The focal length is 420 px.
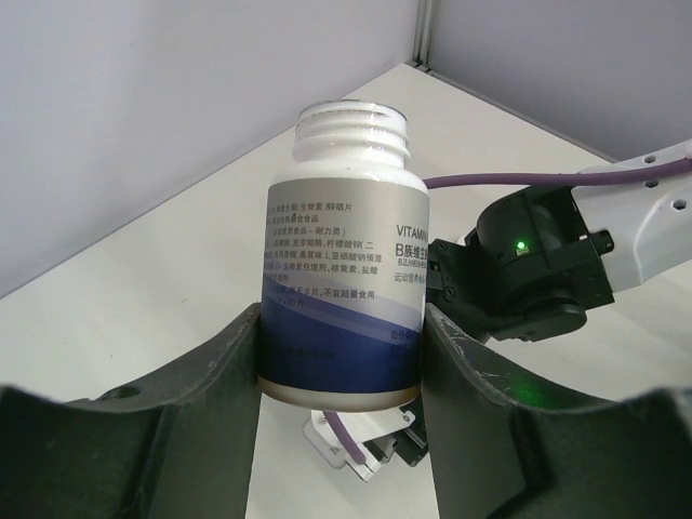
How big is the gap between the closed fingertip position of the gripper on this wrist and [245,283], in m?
0.440

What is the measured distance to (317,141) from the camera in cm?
11.8

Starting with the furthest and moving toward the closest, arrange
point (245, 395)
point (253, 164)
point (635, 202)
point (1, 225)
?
point (253, 164) > point (1, 225) > point (635, 202) > point (245, 395)

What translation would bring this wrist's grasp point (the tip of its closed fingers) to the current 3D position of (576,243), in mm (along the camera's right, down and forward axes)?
(129, -28, 85)

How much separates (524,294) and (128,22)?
0.518 meters

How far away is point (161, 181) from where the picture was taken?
0.634m

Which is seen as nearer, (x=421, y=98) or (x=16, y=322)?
(x=16, y=322)

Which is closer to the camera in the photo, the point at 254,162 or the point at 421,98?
the point at 254,162

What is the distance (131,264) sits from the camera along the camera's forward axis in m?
0.584

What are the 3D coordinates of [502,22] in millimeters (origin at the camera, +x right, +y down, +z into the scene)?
(286, -452, 786)

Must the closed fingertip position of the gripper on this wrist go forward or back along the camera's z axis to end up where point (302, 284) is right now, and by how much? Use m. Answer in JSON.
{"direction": "back", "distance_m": 0.038}

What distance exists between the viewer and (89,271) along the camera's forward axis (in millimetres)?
576

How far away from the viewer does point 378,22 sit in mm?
788

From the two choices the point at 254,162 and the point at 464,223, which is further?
the point at 254,162

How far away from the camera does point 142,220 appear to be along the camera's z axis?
2.076ft

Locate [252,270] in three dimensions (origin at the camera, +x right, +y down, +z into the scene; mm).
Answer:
(-133, 11, 579)

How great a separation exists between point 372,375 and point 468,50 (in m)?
0.923

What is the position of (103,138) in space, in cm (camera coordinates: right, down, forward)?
(-31.5, -15.8, 53.5)

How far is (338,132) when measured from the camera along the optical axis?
0.117 meters

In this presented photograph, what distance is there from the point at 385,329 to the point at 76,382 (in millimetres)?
513

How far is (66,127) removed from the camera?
0.495 metres

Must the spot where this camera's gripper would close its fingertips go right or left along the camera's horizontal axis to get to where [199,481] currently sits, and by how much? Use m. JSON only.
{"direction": "left", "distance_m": 0.027}

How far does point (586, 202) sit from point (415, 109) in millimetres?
609

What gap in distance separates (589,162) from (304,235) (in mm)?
752

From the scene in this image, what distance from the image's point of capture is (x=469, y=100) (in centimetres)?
81.9

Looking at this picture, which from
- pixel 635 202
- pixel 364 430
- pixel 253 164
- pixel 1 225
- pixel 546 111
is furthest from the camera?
pixel 546 111

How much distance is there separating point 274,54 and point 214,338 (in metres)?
0.649
